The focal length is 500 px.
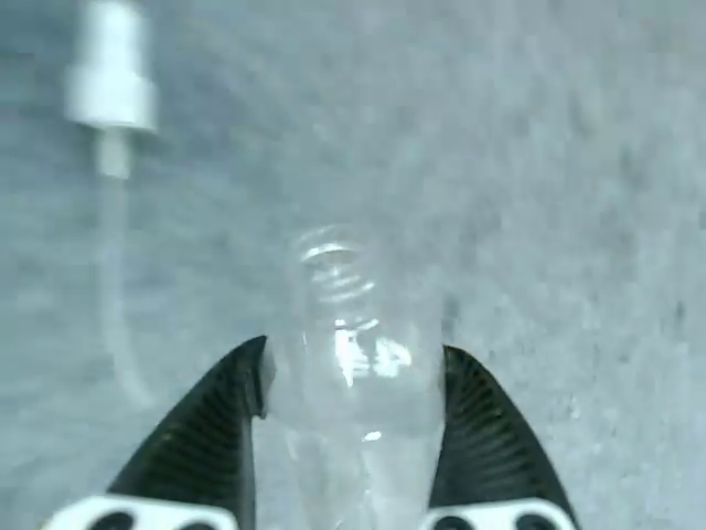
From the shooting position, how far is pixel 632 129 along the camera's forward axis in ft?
0.772

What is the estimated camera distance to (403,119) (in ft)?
0.687

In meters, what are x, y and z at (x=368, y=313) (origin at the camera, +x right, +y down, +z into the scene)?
(0.001, 0.021, 0.220)

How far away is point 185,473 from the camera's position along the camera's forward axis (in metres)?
0.082

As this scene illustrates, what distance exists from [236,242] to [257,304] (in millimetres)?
27

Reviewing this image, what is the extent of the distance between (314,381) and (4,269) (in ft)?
0.414

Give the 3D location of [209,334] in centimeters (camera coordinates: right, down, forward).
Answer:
(-6.5, 2.8, 20.5)

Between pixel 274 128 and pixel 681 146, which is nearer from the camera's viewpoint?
pixel 274 128

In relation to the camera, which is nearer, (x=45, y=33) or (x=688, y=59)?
(x=45, y=33)

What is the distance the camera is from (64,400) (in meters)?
0.197

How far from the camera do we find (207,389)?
10.2 cm

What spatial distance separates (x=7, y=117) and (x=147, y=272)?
0.072m

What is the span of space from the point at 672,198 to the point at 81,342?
27.5cm

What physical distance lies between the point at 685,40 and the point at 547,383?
6.95 inches

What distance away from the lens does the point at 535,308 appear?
0.239 metres

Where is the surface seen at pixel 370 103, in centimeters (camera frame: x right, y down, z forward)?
(0.2, -6.7, 20.5)

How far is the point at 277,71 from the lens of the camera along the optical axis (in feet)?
0.639

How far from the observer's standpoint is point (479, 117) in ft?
0.712

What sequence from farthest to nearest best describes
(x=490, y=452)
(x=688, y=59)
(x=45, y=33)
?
1. (x=688, y=59)
2. (x=45, y=33)
3. (x=490, y=452)

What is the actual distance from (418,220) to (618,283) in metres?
0.110

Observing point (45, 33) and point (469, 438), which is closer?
point (469, 438)

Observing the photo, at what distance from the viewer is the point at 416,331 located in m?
0.227

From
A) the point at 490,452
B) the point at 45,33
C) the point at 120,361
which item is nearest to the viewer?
the point at 490,452
